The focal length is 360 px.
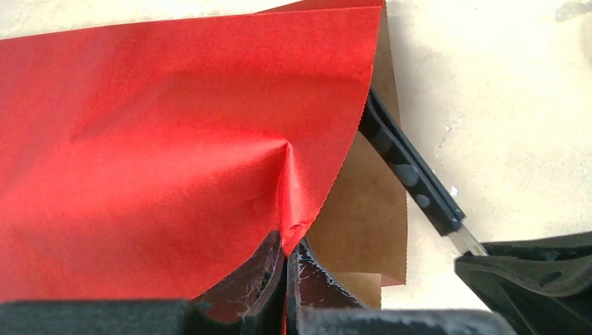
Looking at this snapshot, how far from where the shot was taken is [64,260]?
220 millimetres

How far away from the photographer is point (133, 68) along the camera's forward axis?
0.816ft

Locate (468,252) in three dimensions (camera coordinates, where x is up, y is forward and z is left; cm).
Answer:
(-4.7, 19.4, -9.6)

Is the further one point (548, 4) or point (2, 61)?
point (2, 61)

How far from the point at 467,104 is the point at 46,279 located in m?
0.31

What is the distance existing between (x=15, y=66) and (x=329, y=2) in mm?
251

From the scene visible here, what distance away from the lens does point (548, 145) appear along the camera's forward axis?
0.25 m

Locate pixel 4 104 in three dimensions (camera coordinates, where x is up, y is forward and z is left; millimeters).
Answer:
(47, 275, 220)

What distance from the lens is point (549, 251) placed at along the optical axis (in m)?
0.14

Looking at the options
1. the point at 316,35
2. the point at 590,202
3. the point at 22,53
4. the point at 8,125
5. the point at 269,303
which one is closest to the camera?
the point at 269,303

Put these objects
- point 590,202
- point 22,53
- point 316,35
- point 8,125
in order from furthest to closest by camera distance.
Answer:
point 22,53
point 8,125
point 590,202
point 316,35

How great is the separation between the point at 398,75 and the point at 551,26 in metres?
0.11

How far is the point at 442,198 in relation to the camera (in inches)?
7.66

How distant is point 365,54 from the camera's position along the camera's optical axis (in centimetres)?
18.1

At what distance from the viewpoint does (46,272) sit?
0.741 feet

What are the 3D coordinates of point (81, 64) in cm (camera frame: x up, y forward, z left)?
(7.7, 27.1, 15.9)

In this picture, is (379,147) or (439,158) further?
(439,158)

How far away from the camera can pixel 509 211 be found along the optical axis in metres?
0.26

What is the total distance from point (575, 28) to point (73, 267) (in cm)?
37.1

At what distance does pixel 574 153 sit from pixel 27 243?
372 millimetres

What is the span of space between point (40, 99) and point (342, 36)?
228 mm

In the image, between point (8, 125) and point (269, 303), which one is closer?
point (269, 303)

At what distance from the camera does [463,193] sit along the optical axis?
0.26 m
